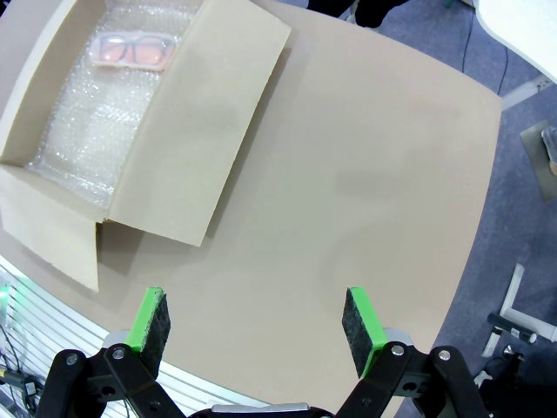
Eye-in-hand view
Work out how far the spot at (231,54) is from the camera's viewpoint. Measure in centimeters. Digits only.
36.8

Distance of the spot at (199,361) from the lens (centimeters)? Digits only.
43.0

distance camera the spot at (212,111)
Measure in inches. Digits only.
14.7

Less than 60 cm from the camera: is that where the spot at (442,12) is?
No.

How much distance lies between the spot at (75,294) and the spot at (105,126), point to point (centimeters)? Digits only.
28.2

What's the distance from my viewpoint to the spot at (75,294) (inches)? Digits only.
17.3

